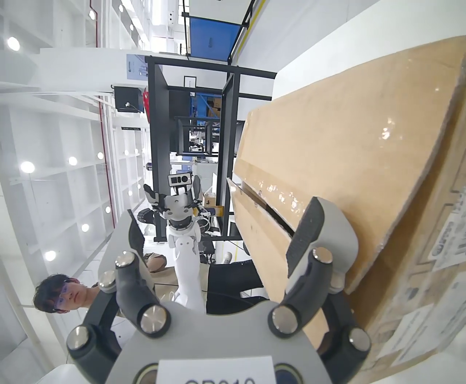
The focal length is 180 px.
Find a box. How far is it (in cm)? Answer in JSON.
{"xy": [374, 138], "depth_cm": 7.9}
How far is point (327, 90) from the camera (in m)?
0.11
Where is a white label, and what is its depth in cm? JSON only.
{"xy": [245, 370], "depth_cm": 4.5}
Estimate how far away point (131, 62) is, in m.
2.84
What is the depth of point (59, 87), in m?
2.83
